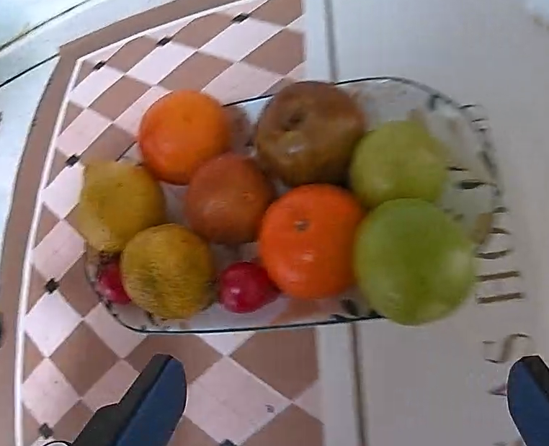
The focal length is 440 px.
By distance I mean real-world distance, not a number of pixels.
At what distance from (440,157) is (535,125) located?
0.106 meters

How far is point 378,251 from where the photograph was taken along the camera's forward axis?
0.640 ft

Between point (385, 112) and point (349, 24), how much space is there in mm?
115

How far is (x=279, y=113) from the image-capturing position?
0.825 feet

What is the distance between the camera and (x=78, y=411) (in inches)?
11.58

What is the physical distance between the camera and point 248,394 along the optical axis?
0.259 metres

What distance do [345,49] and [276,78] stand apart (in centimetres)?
6.1

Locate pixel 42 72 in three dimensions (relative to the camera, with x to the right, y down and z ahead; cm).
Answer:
(-29.9, -18.8, 48.6)

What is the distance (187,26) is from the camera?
41.5cm

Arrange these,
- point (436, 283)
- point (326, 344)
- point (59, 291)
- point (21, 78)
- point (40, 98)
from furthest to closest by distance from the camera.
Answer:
1. point (21, 78)
2. point (40, 98)
3. point (59, 291)
4. point (326, 344)
5. point (436, 283)

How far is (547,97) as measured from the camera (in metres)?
0.267

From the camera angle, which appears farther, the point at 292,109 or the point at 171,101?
the point at 171,101

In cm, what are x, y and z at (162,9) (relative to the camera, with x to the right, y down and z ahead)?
(-13.0, -23.2, 43.9)

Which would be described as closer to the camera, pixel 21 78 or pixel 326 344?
pixel 326 344

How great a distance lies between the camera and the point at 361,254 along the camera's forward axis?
203 mm

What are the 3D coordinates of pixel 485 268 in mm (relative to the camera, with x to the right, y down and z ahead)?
(124, 27, 240)

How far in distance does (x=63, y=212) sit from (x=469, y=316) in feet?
1.120

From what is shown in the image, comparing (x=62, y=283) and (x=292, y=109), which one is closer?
(x=292, y=109)

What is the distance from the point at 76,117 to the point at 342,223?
329mm

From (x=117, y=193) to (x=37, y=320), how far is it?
0.164 m

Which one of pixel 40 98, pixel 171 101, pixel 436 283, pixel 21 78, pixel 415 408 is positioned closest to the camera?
pixel 436 283

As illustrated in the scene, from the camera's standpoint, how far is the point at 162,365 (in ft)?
0.356

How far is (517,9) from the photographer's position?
0.303 metres
